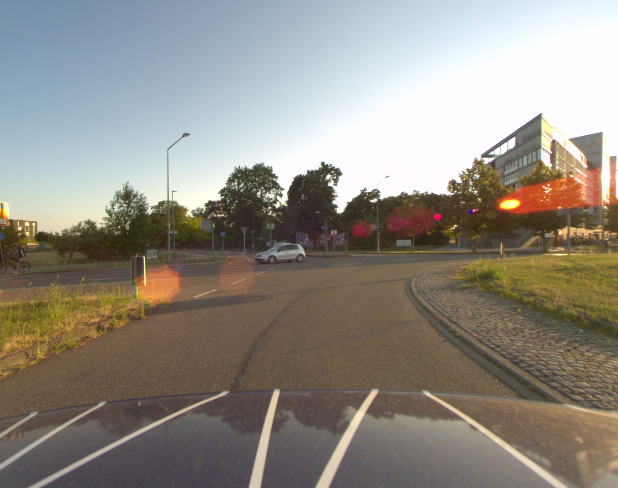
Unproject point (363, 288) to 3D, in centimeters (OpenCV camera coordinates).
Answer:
(176, 152, 1022)

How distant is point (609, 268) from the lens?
39.7 feet

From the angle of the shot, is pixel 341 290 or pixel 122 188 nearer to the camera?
pixel 341 290

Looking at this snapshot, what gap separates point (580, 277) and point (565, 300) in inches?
187

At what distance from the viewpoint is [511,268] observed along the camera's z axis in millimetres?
13228

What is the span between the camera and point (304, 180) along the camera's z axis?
54.7 m

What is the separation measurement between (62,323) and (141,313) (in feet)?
4.60

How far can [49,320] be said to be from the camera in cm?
478

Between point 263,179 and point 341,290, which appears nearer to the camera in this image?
point 341,290

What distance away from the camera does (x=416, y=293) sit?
891cm

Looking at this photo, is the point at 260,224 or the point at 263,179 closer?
the point at 263,179

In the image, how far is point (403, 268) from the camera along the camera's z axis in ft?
55.5

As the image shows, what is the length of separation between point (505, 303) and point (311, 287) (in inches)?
218

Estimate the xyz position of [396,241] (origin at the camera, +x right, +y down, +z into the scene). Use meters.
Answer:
(22.23, -0.67, 79.78)

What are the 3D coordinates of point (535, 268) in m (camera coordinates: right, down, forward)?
(9.23, 1.00, 13.19)

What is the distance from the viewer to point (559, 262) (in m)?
16.4

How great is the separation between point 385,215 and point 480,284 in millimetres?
69429

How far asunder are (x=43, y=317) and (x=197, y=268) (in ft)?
47.0

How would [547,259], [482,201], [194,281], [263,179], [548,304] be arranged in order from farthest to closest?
[263,179]
[482,201]
[547,259]
[194,281]
[548,304]

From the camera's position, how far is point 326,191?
50.1 m

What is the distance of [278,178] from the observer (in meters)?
67.4

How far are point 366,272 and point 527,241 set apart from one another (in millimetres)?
63264

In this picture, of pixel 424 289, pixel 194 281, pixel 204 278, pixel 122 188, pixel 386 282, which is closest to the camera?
pixel 424 289
